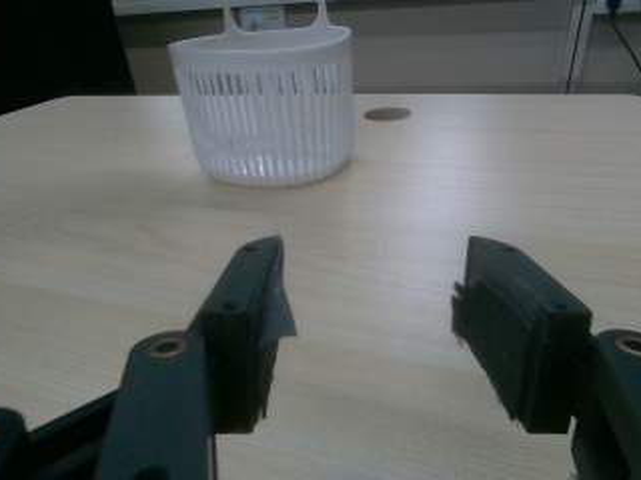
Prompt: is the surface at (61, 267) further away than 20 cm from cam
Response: yes

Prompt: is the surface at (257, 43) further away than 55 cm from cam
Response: no

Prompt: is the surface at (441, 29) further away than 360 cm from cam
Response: no

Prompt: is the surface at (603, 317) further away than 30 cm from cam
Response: no

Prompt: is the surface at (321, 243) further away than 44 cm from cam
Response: no

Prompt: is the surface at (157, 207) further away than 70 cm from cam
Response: no

